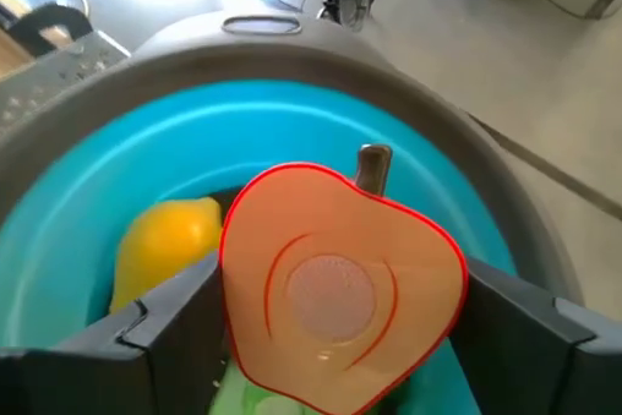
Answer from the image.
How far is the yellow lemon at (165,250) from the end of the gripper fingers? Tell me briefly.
7.2 centimeters, roughly.

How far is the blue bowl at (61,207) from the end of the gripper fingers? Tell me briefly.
10.8 centimeters, roughly.

